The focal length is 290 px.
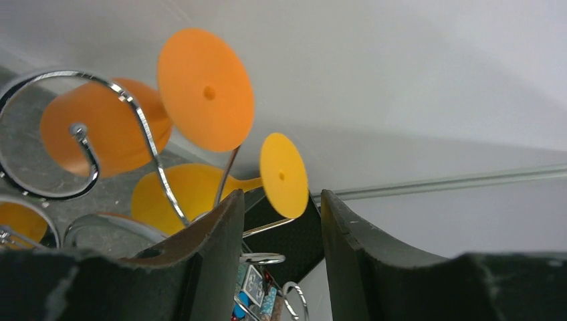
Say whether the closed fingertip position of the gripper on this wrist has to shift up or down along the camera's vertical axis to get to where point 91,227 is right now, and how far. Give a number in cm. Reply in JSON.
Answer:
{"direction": "down", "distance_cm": 2.6}

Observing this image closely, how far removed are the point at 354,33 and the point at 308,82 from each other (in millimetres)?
104

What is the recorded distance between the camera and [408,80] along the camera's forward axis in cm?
43.0

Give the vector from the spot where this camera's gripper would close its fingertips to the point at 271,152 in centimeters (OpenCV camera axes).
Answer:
(-1.2, -2.6, 9.5)

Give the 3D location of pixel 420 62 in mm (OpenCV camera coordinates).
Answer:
(184, -137, 398)

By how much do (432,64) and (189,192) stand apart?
1.180 ft

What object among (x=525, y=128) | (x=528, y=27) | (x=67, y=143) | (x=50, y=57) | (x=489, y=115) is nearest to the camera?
(x=67, y=143)

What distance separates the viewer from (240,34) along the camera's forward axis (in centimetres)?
35.4

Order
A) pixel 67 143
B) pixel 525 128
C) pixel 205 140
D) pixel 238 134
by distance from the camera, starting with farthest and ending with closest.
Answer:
pixel 525 128 → pixel 67 143 → pixel 238 134 → pixel 205 140

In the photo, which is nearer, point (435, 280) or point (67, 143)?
point (435, 280)

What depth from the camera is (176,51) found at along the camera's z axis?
0.160m

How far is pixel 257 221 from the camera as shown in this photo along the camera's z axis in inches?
26.59

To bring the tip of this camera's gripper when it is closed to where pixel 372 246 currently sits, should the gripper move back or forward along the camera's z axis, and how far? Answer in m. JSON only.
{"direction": "back", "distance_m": 0.070}

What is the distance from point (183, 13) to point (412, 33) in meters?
0.272

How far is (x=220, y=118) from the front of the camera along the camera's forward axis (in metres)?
0.185

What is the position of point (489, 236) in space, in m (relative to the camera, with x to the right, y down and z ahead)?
(0.507, 0.189, 0.722)

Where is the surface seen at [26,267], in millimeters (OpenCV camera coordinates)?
(-29, 12, 32)

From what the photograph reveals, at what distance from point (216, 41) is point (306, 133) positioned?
0.401 metres

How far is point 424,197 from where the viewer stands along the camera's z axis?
81.9cm

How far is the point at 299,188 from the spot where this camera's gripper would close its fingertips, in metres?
0.122

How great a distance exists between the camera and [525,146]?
0.614 m

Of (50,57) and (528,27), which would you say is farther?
(50,57)

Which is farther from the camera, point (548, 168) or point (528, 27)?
point (548, 168)

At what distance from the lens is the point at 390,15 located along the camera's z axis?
0.330 meters

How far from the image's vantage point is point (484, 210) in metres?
0.746

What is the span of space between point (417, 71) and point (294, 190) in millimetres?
281

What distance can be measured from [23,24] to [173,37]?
1.048 feet
